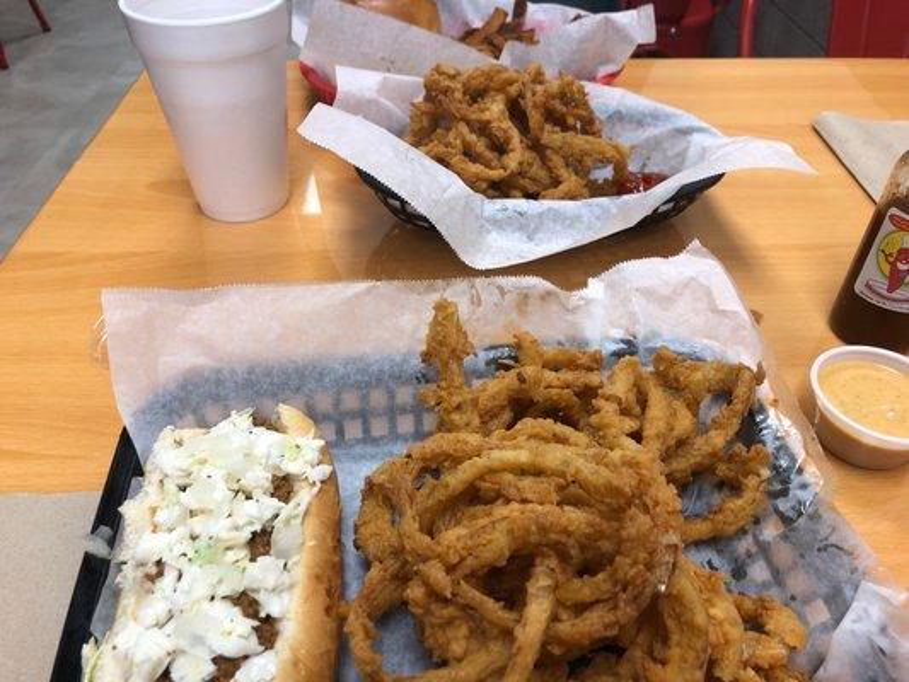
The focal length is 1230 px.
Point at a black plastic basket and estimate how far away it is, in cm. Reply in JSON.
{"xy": [654, 217], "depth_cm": 75.3}
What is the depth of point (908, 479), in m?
0.633
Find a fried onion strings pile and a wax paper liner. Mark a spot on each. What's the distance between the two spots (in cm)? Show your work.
Fried onion strings pile: at (515, 133), depth ≈ 78.1 cm
Wax paper liner: at (524, 222), depth ≈ 73.5 cm
Gap across the image ≈ 6.1 cm
Depth gap = 78.1 − 73.5 = 4.6 cm
Straight-line distance = √(gap across the image² + depth gap²) = √(6.1² + 4.6²) = 7.6 cm
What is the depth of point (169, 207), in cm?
81.3
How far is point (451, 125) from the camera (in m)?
0.796
